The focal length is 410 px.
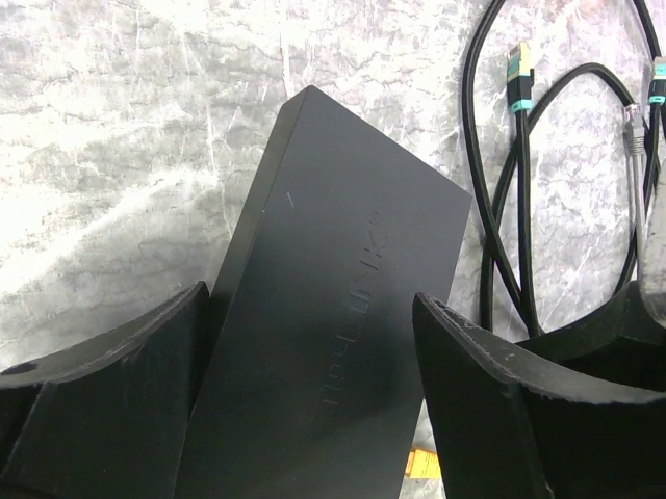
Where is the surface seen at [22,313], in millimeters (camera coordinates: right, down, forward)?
(-95, 19, 124)

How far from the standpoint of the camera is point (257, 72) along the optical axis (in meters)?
0.168

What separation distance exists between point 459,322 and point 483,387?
3.1cm

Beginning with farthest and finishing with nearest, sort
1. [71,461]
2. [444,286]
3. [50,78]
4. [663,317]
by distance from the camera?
[444,286]
[50,78]
[663,317]
[71,461]

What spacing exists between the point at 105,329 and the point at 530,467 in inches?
5.11

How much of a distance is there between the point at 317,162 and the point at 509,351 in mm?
88

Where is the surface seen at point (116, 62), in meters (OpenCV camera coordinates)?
(-0.075, -0.066, 0.139)

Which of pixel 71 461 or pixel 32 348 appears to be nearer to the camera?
pixel 71 461

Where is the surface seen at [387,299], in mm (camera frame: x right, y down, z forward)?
(22, 19, 161)

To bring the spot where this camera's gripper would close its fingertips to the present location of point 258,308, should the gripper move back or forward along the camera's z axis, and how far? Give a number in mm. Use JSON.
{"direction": "back", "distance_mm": 19}

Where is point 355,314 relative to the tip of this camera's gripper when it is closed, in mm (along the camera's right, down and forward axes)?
(15, 6, 3)

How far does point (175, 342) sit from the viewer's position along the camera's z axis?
0.110 m

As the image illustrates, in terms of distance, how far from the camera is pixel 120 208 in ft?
0.457

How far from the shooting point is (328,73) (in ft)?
0.612

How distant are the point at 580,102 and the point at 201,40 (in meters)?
0.288

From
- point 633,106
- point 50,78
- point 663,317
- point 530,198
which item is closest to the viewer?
point 663,317

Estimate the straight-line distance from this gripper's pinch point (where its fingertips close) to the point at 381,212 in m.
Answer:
0.043

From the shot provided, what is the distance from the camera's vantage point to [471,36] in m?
0.242

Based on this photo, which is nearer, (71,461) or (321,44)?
(71,461)

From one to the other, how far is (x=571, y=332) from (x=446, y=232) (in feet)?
0.207

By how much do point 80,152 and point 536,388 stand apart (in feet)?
0.477

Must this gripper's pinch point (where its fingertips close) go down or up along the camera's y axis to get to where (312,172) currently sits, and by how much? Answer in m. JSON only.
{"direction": "up", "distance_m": 0.046}

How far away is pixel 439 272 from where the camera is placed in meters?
0.178

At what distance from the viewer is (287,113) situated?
150 millimetres

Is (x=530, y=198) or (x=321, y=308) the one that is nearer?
(x=321, y=308)

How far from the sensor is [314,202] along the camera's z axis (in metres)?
0.143

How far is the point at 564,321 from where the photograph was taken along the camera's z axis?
0.290 metres
